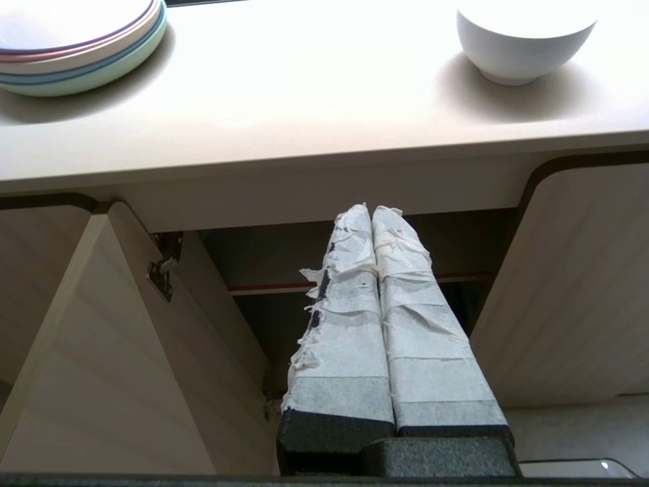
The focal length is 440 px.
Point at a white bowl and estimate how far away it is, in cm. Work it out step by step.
Position in the image: (520, 55)
Endpoints: (461, 42), (583, 42)
Size in the image = 583 − 461 = 122 px
True size ≈ 9.3 cm
Distance = focal length × true size / size in the image = 440 × 9.3 / 122 = 33.5 cm
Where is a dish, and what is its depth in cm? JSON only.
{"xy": [1, 26], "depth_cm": 44.6}
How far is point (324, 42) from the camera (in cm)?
46.6
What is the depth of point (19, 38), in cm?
43.7
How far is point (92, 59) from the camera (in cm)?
40.3
